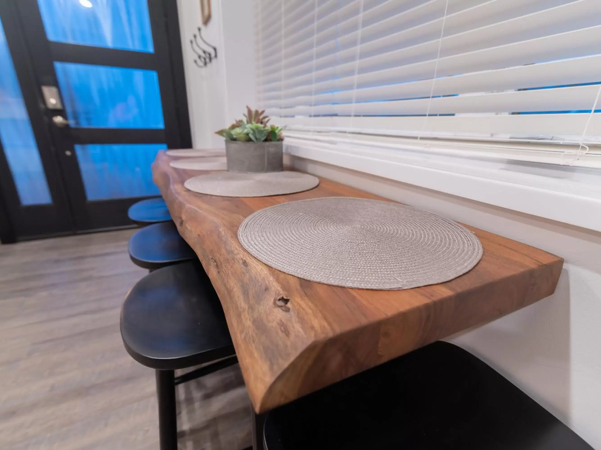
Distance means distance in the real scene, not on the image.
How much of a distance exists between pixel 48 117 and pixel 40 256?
1058 millimetres

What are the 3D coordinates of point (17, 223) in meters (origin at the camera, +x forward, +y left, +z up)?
(2.23, 2.26, 0.01)

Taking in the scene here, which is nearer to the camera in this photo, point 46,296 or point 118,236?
point 46,296

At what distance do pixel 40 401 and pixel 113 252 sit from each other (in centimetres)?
132

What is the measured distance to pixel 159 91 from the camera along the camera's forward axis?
247cm

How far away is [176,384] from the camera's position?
796 millimetres

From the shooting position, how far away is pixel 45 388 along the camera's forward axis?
104cm

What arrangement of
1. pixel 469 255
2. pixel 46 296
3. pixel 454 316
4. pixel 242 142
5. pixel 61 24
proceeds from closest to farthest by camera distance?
1. pixel 454 316
2. pixel 469 255
3. pixel 242 142
4. pixel 46 296
5. pixel 61 24

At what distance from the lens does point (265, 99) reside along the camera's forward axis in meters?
1.73

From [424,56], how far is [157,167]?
3.69 feet

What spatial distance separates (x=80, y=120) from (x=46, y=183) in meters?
0.58

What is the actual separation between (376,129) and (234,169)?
21.0 inches

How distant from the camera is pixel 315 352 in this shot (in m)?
0.26

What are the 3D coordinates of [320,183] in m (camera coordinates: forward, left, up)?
(0.94, -0.07, 0.14)

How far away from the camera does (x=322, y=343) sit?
26 centimetres

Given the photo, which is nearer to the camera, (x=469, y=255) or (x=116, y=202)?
(x=469, y=255)

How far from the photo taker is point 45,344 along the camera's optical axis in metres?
1.24

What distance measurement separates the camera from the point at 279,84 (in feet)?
4.99

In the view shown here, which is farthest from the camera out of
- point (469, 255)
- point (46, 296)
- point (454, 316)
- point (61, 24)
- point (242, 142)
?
point (61, 24)

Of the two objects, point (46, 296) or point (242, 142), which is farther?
point (46, 296)

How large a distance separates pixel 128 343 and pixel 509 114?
896 millimetres

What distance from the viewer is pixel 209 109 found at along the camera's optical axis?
2.25 meters

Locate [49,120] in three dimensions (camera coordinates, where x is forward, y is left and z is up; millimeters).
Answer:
(2150, 1934, 804)
